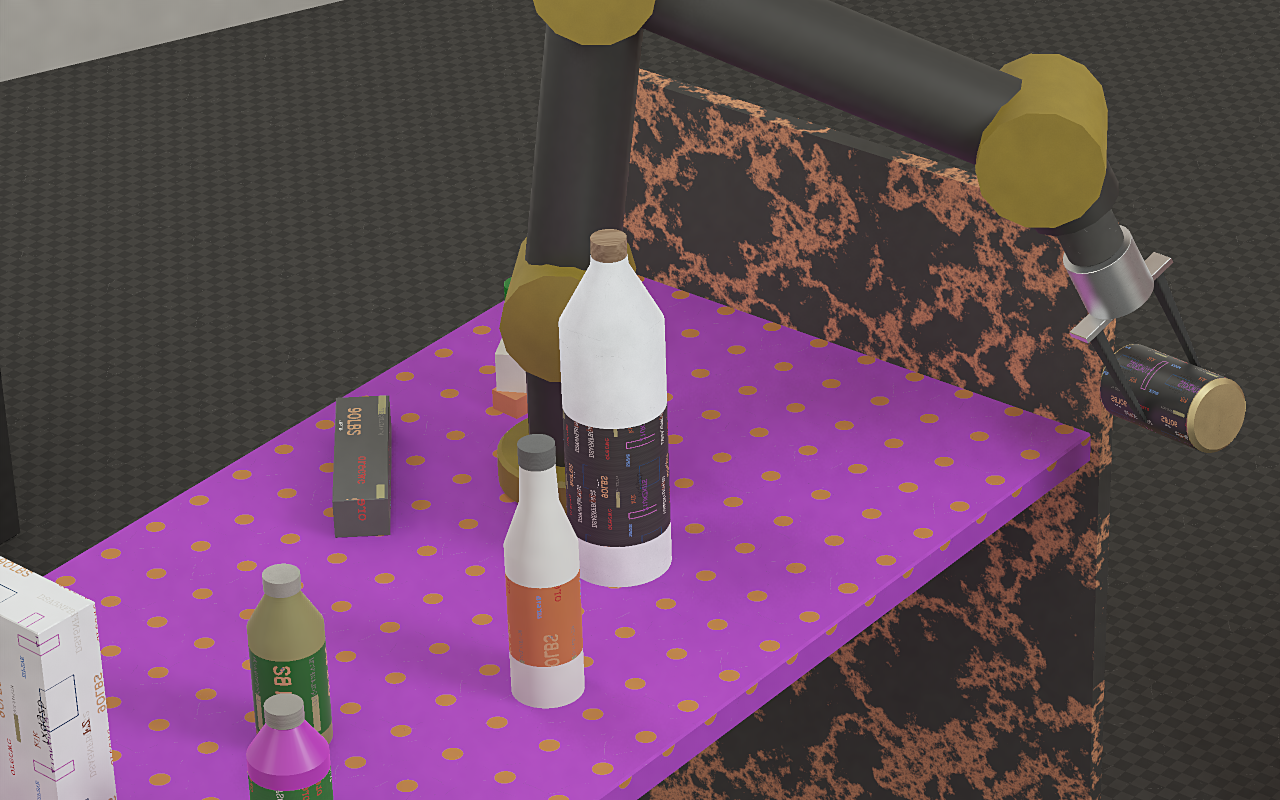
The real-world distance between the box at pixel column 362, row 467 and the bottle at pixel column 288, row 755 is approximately 1.8 ft.
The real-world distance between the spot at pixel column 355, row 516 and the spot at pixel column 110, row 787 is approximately 1.4 ft.
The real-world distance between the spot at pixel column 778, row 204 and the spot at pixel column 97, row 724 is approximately 3.1 ft.
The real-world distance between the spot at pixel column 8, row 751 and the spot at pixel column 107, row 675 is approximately 0.7 ft.
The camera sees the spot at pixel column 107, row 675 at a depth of 11.2 ft.
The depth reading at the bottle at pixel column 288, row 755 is 10.2 ft.
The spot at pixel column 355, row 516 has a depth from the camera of 11.7 ft.
